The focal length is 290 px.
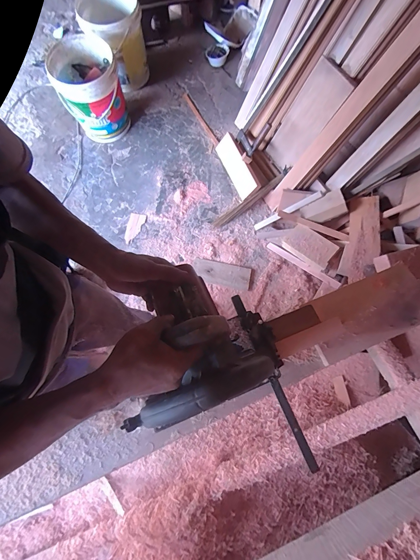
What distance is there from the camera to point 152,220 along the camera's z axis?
1432mm

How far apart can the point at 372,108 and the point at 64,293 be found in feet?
4.259

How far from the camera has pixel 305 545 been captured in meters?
0.584

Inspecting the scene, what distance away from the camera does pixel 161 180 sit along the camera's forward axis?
1.499 m

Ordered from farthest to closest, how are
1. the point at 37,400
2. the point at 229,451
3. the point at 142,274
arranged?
the point at 229,451
the point at 142,274
the point at 37,400

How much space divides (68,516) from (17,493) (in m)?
0.725

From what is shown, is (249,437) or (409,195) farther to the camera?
(409,195)

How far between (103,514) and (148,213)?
48.83 inches

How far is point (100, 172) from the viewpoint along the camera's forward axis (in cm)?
151.6

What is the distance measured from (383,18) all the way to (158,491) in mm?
1903

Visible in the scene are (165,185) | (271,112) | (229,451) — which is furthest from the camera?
(165,185)

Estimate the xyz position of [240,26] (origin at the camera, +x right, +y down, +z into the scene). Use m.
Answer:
(0.182, -1.508, 1.707)

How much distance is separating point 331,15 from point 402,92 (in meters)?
0.411

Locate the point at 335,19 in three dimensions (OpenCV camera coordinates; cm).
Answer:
(48.2, -99.8, 109.8)

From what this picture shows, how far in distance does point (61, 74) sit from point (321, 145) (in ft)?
4.108

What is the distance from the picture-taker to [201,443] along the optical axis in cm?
103.8

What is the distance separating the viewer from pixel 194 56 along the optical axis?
5.509 feet

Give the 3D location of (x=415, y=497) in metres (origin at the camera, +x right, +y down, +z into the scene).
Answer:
(0.410, 0.434, 0.572)

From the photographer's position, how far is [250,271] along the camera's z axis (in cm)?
135.4

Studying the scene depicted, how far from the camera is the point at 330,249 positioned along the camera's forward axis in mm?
1203

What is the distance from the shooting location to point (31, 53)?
5.515 feet

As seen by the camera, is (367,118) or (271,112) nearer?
(367,118)

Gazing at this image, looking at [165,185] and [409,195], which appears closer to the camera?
[409,195]
